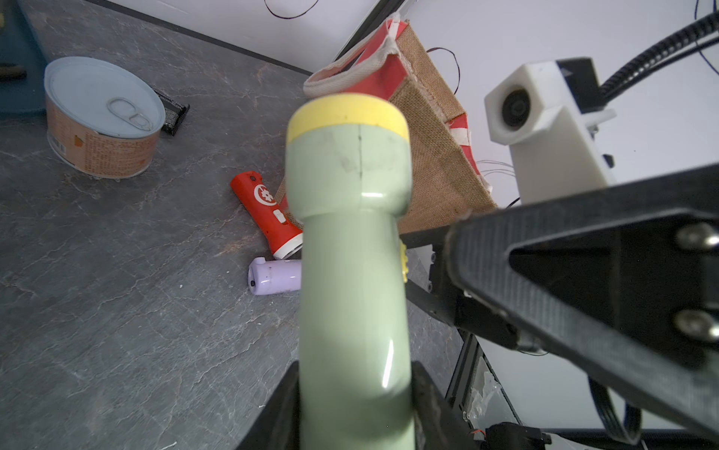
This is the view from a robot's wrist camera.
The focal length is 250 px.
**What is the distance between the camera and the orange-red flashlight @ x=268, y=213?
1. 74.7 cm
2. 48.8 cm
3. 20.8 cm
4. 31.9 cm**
4

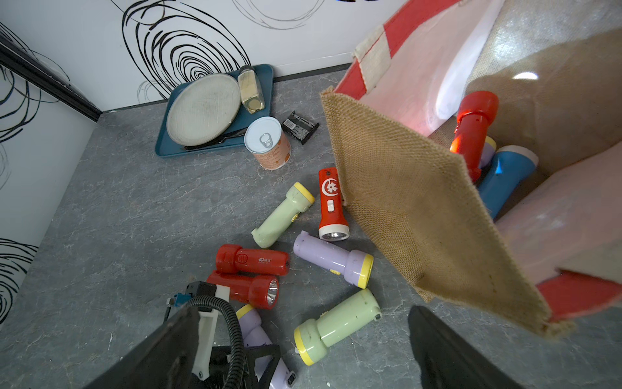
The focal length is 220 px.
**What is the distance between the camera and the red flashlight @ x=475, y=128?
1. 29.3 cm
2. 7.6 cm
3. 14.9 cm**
1

